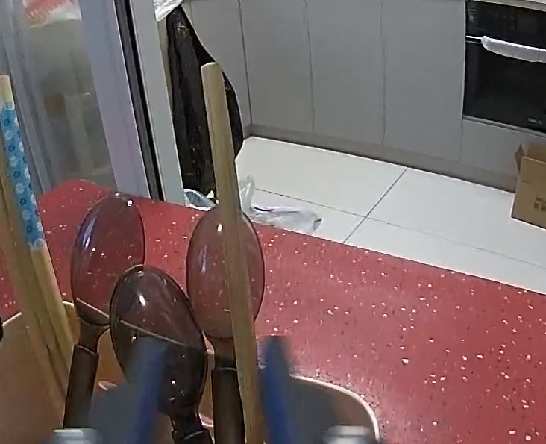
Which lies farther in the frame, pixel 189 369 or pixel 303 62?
pixel 303 62

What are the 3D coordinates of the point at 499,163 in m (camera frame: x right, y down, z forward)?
(0.913, -0.237, 1.674)

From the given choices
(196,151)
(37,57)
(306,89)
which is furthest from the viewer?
(306,89)

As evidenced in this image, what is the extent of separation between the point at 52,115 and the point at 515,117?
5.156 ft

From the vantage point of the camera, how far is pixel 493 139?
1651 millimetres

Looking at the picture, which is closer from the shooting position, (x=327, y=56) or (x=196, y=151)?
(x=196, y=151)

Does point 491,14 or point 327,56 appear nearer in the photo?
point 491,14

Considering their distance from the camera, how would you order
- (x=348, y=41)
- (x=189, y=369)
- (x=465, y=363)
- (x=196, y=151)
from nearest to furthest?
(x=189, y=369)
(x=465, y=363)
(x=196, y=151)
(x=348, y=41)

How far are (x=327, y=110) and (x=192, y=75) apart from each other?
126.8 centimetres

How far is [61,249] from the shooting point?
47.5 cm

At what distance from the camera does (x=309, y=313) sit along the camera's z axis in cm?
37.4

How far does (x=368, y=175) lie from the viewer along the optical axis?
1872mm

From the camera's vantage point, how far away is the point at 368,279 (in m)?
0.408

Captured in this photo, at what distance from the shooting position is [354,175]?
188.2 cm

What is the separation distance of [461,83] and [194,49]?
1184 millimetres

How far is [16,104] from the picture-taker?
0.703 metres

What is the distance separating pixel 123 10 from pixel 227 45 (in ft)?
5.887

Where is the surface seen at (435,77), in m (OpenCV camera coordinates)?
(0.654, -0.563, 1.675)

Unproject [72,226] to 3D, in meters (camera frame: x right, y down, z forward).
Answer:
(-0.242, 0.005, 0.520)

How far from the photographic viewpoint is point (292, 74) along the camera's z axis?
2.047 m

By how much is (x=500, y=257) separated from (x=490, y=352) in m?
1.173

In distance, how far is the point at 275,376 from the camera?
10.4cm

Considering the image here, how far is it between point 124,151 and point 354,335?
0.385m
